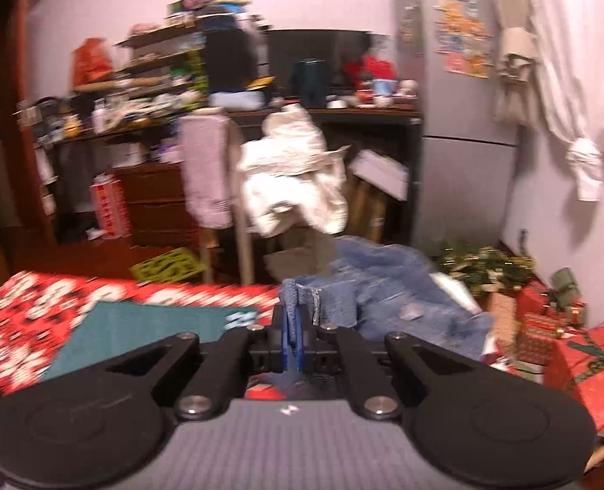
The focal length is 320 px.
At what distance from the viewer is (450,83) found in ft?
3.650

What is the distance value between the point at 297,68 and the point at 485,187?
1030mm

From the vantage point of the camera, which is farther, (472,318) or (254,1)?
(254,1)

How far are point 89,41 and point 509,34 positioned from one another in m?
2.266

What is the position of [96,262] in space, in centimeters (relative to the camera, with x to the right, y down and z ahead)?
(-119.7, 11.2, 157.6)

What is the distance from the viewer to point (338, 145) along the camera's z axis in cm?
137.4

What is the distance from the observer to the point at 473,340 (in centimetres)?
22.1

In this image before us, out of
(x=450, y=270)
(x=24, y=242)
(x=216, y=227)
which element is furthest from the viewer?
(x=24, y=242)

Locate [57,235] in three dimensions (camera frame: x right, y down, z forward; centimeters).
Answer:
(-174.5, -5.8, 177.1)

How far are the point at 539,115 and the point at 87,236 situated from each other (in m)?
2.708

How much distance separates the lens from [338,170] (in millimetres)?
1098

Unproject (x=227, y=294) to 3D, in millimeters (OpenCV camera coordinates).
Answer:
(-121, 80, 499)

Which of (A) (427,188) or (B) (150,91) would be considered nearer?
(A) (427,188)

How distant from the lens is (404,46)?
1321mm

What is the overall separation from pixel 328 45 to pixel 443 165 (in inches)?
36.06

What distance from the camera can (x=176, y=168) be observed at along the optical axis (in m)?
1.510

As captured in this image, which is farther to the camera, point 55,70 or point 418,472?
point 55,70

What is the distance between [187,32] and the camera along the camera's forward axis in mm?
1451

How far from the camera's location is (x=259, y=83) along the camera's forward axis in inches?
54.70

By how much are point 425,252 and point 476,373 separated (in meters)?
1.528

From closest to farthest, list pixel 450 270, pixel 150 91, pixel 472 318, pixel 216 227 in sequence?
pixel 472 318 < pixel 216 227 < pixel 450 270 < pixel 150 91

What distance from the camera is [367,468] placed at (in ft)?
0.135

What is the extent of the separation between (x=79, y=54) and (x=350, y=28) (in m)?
1.666
